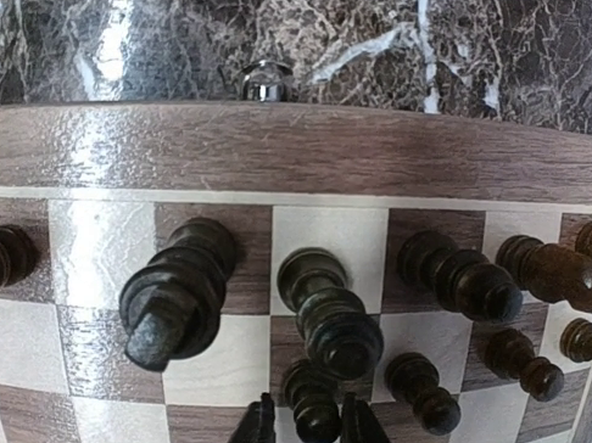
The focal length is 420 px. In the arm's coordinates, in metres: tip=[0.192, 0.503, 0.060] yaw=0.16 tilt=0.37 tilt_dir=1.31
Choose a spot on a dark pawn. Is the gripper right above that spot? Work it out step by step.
Dark pawn: pixel (316, 407)
Spot straight below the gripper: (308, 418)
Error right in the picture ≈ 0.001 m
Error up in the picture ≈ 0.007 m
Picture right, in the arm's axes = (cos(yaw), sin(yaw)) = (cos(0.16), sin(0.16)) = (0.987, 0.159)
Picture up, in the arm's axes = (-sin(yaw), cos(yaw)) = (-0.159, 0.987)
Move = error right × picture right + error up × picture up = 0.001 × (0.987, 0.159) + 0.007 × (-0.159, 0.987) = (0.000, 0.007) m
Target = tip + move = (0.192, 0.503) + (0.000, 0.007) = (0.192, 0.510) m
Distance to move = √(0.000² + 0.007²) = 0.007 m
Lined up (within 0.02 m)? 0.007 < 0.02, so yes
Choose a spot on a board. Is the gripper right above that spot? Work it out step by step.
Board: pixel (294, 145)
Spot straight below the gripper: (308, 418)
Error right in the picture ≈ -0.001 m
Error up in the picture ≈ 0.066 m
Picture right, in the arm's axes = (cos(yaw), sin(yaw)) = (cos(0.16), sin(0.16)) = (0.987, 0.159)
Picture up, in the arm's axes = (-sin(yaw), cos(yaw)) = (-0.159, 0.987)
Move = error right × picture right + error up × picture up = -0.001 × (0.987, 0.159) + 0.066 × (-0.159, 0.987) = (-0.011, 0.065) m
Target = tip + move = (0.192, 0.503) + (-0.011, 0.065) = (0.181, 0.568) m
Distance to move = √((-0.011)² + 0.065²) = 0.066 m
Lined up (within 0.02 m)? 0.066 ≥ 0.02, so no
